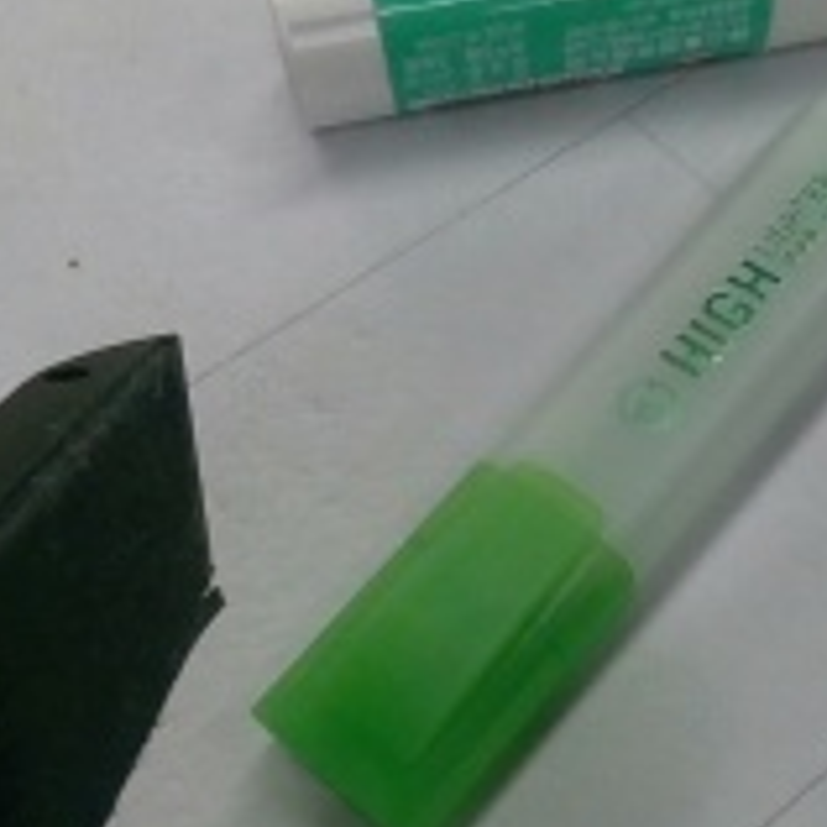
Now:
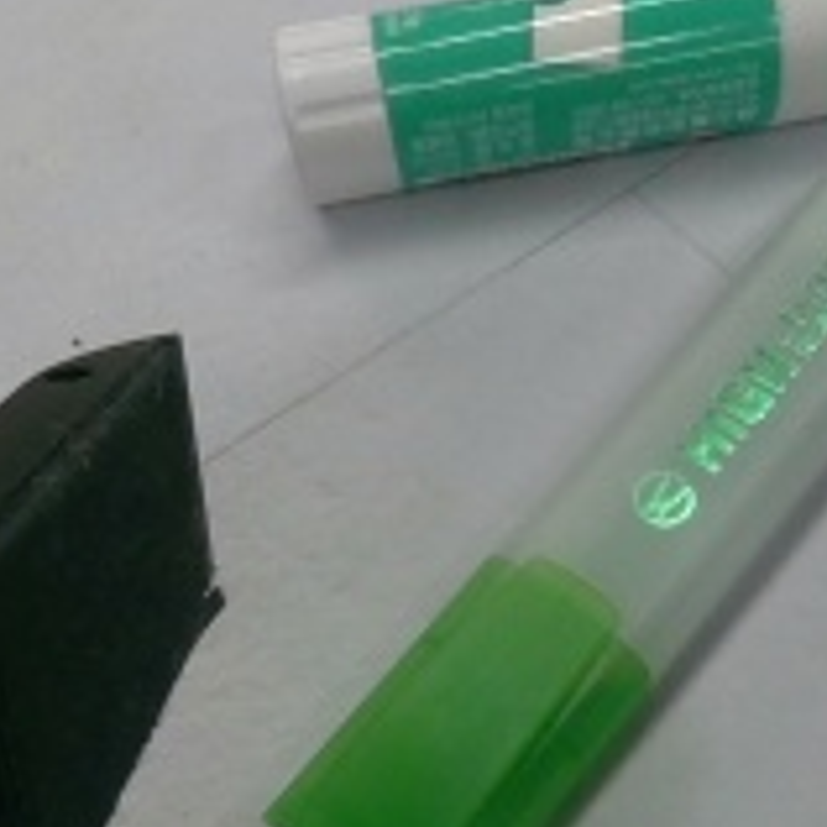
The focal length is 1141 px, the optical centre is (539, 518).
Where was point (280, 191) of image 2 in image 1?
[275, 115]
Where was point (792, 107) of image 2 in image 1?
[785, 29]
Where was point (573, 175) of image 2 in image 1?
[566, 100]
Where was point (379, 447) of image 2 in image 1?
[371, 364]
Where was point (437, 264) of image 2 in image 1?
[430, 186]
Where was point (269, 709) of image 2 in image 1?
[261, 614]
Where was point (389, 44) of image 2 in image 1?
out of view
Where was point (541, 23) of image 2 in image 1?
out of view
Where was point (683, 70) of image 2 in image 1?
out of view
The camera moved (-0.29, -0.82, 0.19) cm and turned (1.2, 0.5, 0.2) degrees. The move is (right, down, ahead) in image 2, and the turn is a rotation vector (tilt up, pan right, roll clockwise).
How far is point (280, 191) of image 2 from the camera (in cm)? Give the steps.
In image 1: (275, 115)
Lens distortion: small
With the camera's turn undone = (275, 115) rotated by (-1.2, -0.5, -0.2) degrees = (265, 142)
Parallax in y = 142 − 191 = -49 px
Pixels from centre = 142 − 518 = -376 px
Depth = (focal length × move down − pixels from centre × move ahead) / parallax = (1141 × (-0.82) − (-376) × 0.19) / (-49) = (-935.62 − (-71.44)) / (-49) = -864.18 / (-49) = 17.6 cm
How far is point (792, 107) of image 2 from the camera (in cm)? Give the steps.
In image 1: (785, 29)
Lens distortion: small
With the camera's turn undone = (785, 29) rotated by (-1.2, -0.5, -0.2) degrees = (771, 57)
Parallax in y = 57 − 107 = -50 px
Pixels from centre = 57 − 518 = -461 px
Depth = (focal length × move down − pixels from centre × move ahead) / parallax = (1141 × (-0.82) − (-461) × 0.19) / (-50) = (-935.62 − (-87.59)) / (-50) = -848.03 / (-50) = 17.0 cm
